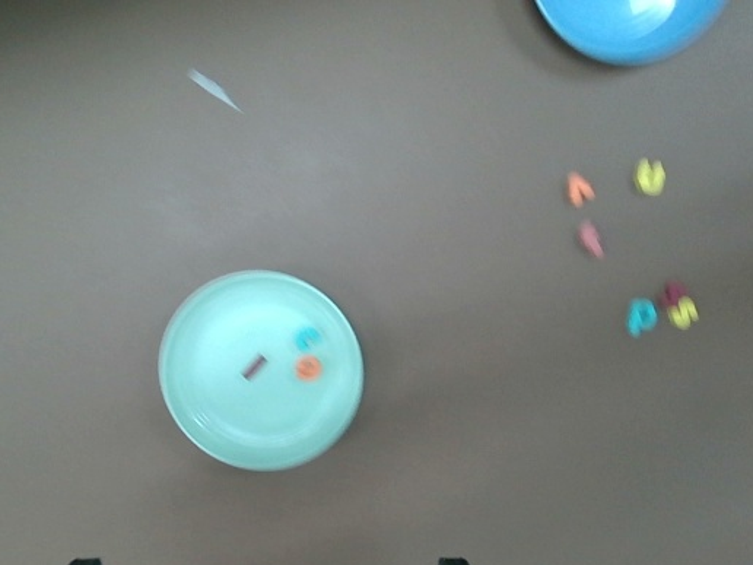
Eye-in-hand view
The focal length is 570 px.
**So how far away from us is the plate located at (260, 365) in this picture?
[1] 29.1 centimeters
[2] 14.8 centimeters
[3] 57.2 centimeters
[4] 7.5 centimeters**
3

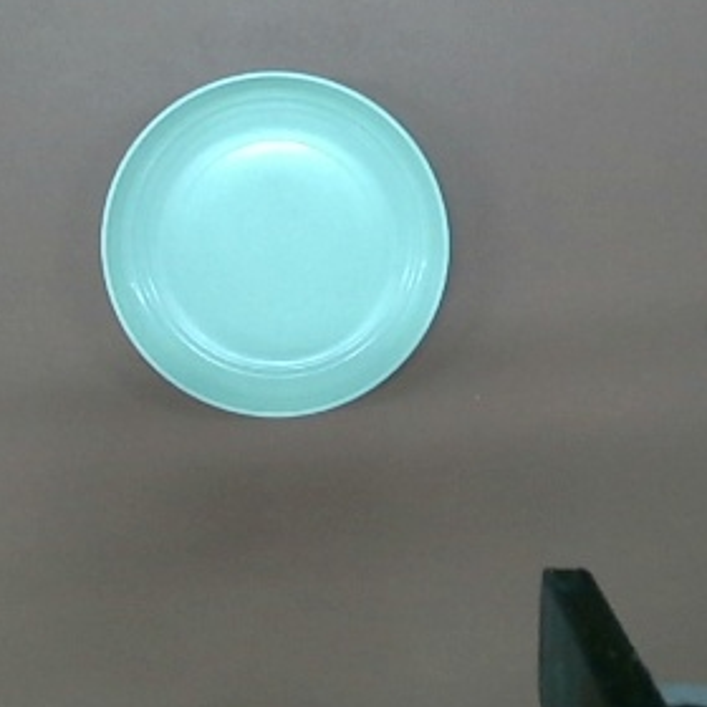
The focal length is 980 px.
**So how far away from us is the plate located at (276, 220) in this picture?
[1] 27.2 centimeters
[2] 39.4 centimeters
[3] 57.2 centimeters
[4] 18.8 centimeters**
3

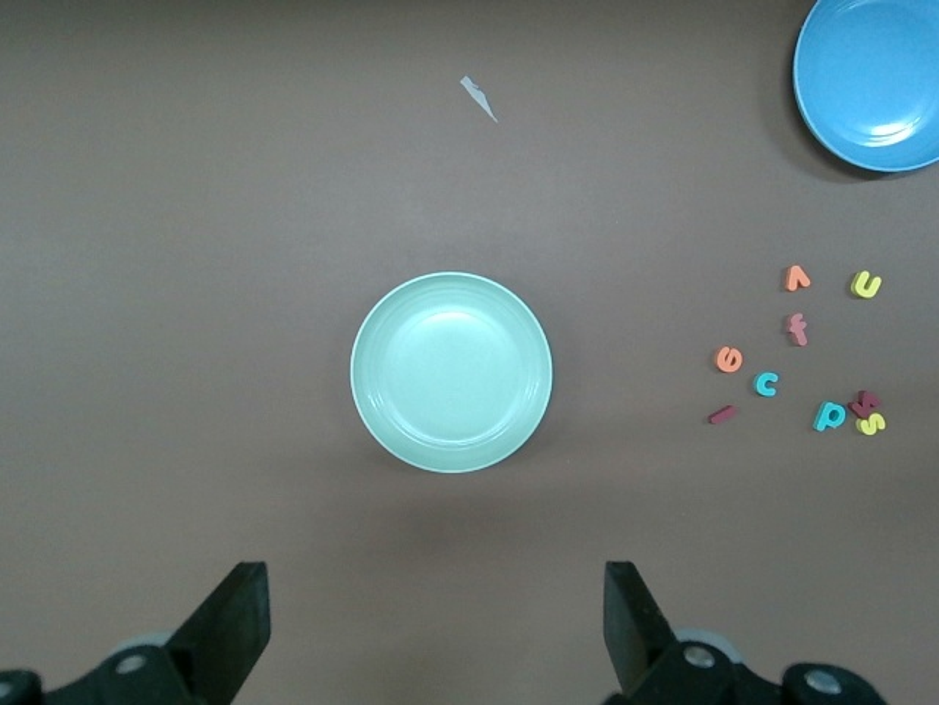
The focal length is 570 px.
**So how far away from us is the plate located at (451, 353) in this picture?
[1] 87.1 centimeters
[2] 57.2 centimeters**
2

